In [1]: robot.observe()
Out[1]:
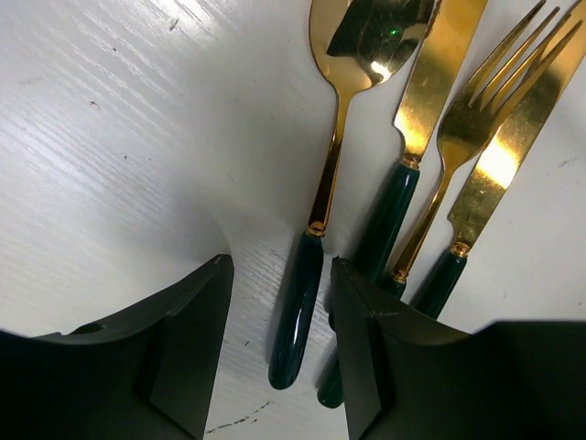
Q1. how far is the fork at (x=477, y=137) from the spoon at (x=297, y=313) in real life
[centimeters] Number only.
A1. 10.3

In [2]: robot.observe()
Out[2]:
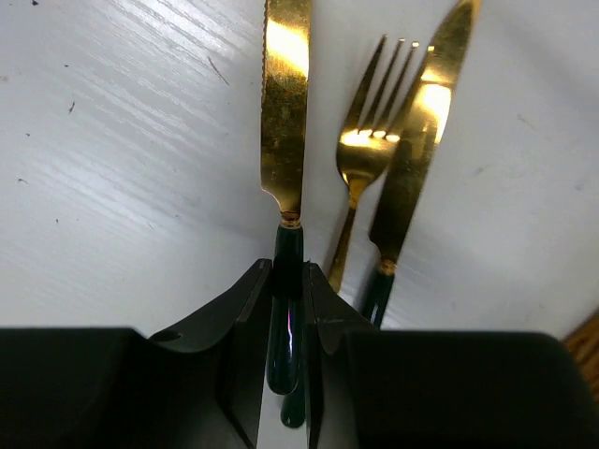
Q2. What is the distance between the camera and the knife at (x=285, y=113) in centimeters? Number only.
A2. 12.9

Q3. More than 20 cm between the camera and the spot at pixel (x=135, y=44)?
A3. Nope.

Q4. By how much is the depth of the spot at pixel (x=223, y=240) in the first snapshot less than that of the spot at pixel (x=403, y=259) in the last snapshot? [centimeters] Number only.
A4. 2.5

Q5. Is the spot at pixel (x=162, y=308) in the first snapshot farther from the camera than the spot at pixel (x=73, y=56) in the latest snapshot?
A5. Nope.

